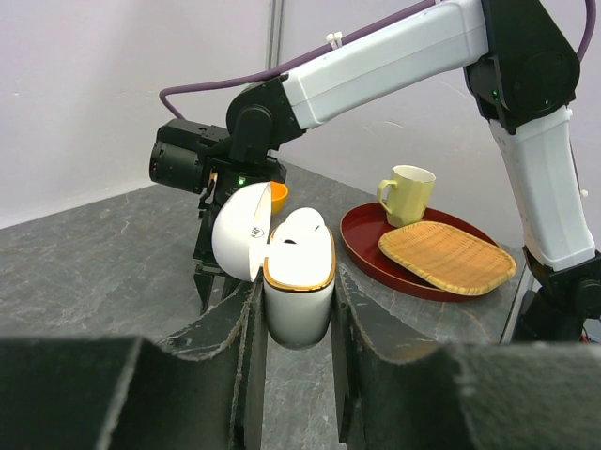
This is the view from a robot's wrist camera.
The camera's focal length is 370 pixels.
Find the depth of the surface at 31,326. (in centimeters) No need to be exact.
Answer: About 42 cm.
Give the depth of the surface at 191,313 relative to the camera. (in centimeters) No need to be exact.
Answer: 47 cm or so.
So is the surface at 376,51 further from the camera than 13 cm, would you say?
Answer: yes
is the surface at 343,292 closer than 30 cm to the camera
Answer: yes
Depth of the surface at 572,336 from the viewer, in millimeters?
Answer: Looks like 469 mm.
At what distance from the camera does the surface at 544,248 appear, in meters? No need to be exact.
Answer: Maybe 0.41 m.
